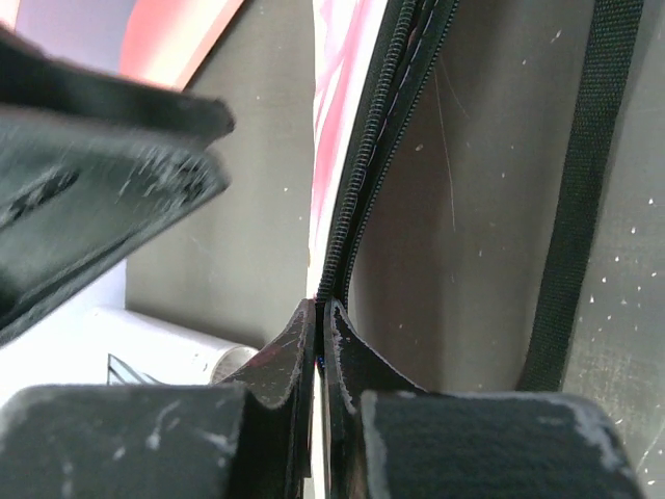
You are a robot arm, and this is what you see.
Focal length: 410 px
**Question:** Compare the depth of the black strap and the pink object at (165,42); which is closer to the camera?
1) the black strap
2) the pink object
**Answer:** 1)

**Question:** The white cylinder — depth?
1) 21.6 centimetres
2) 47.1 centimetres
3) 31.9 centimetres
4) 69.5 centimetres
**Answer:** 2)

